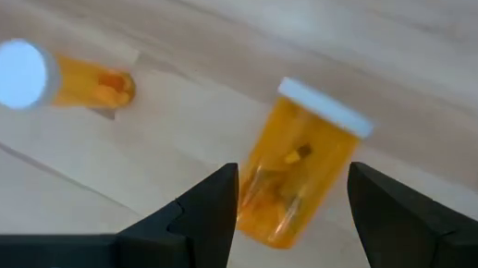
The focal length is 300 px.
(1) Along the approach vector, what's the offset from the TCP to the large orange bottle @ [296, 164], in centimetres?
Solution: 2.6 cm
